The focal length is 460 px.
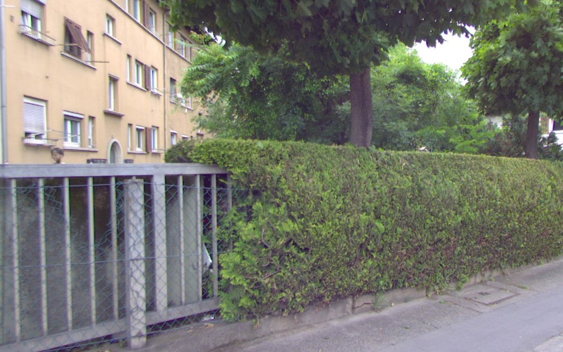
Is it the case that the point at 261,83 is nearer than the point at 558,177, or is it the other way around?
the point at 558,177

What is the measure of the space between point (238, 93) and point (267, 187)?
884 centimetres

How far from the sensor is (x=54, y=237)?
124 inches

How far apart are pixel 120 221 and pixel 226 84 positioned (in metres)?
9.14

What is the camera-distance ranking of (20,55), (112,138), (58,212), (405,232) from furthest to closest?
1. (112,138)
2. (20,55)
3. (405,232)
4. (58,212)

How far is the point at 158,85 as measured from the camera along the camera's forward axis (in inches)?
1004

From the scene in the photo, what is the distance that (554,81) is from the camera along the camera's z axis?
6.63 meters

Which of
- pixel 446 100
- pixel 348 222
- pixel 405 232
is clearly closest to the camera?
pixel 348 222

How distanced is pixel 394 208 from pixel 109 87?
1805 centimetres

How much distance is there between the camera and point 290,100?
1279 centimetres

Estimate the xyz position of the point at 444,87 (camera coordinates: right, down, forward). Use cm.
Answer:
(447, -233, 1232)

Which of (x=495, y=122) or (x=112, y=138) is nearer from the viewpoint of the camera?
(x=495, y=122)

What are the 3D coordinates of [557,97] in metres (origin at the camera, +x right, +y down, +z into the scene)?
(4.25, -1.16, 6.74)

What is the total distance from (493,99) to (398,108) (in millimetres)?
3845

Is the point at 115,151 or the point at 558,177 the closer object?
the point at 558,177

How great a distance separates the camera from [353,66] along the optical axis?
447cm

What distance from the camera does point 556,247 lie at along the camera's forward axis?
281 inches

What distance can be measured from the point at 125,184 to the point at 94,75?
16.2 metres

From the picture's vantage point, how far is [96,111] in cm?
1819

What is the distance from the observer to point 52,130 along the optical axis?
15139 millimetres

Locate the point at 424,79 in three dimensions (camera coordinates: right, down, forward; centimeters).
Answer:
(393, -255, 1237)

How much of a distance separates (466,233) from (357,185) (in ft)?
6.54

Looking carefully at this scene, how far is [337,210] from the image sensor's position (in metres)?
4.08
